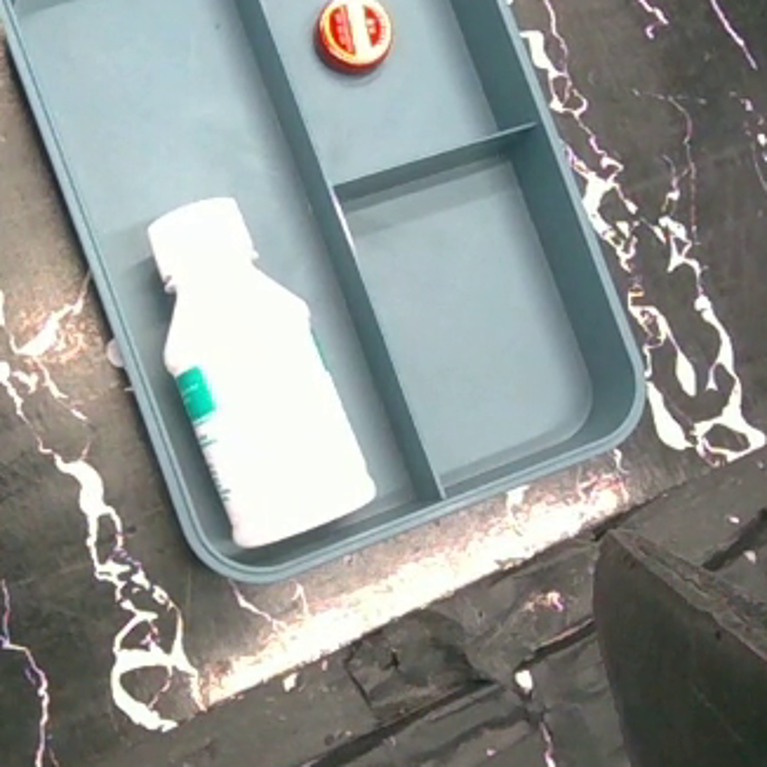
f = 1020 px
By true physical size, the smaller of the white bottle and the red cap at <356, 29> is the red cap.
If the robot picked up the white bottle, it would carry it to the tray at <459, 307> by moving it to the right in the frame.
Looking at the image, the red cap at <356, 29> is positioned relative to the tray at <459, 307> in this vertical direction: up.
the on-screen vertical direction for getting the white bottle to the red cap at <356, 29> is up
